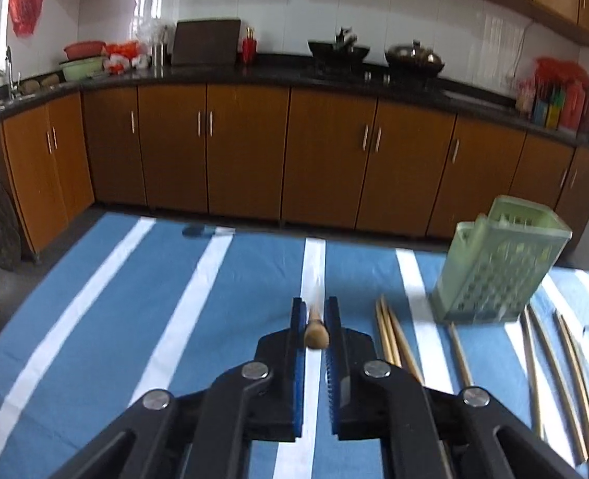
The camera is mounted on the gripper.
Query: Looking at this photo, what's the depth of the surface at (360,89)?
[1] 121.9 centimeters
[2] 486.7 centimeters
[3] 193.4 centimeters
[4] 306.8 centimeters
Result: [1]
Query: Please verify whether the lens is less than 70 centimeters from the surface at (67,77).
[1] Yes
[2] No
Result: [2]
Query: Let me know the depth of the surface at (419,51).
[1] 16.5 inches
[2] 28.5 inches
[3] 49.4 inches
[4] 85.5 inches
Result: [3]
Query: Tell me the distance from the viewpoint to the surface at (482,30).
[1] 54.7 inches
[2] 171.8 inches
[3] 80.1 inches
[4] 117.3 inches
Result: [1]
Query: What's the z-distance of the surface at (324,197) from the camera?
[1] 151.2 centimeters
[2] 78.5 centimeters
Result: [1]
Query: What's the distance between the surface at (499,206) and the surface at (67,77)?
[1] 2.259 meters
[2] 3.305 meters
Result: [1]
